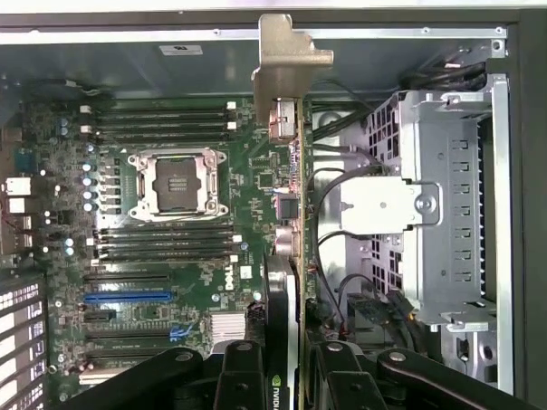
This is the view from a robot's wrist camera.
is the gpu @ (292,254) closer than 9 in to the camera

Yes.

Give an estimate of the distance between the green motherboard @ (251,172) and the point at (146,106). Give it in inches.

Around 5.1 in.

Compare the green motherboard @ (251,172) with the drive cage @ (452,208): which one is closer to the camera?

The drive cage.

Estimate the depth separation of the point at (378,145) relative to the point at (424,10). Give it in inches.

Around 5.0 in.

Is it more than 24 in from the camera to the point at (423,328)?

No.

depth from camera for the point at (219,195)
Give it in inches.

Around 14.7 in.

What's the distance between the drive cage @ (452,208) and the gpu @ (292,254), in inches?

Around 8.5 in.

